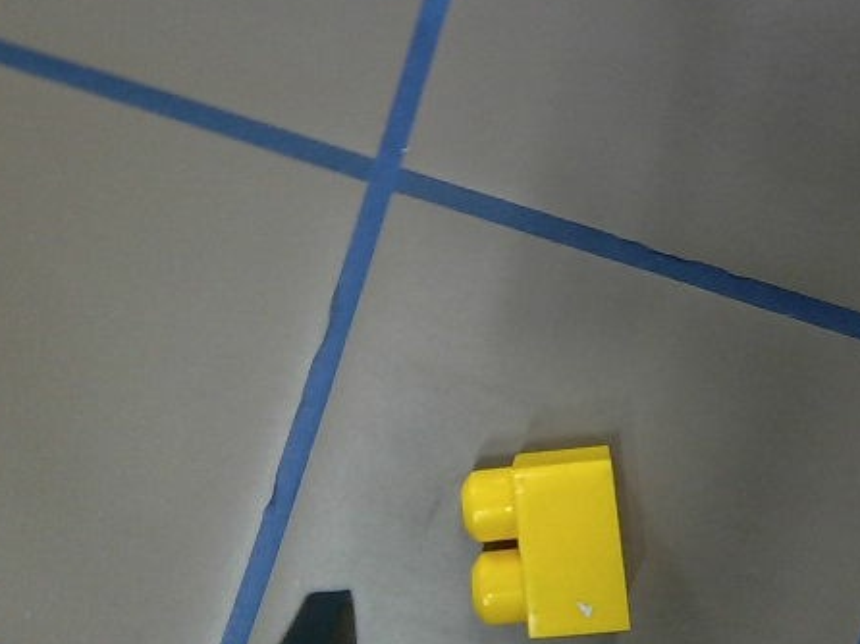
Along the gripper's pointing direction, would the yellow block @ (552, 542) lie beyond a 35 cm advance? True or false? False.
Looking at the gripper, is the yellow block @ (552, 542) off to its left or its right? Left, no doubt.
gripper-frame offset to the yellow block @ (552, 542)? Move the gripper 1.9 cm to the left, 5.6 cm down and 16.1 cm forward.
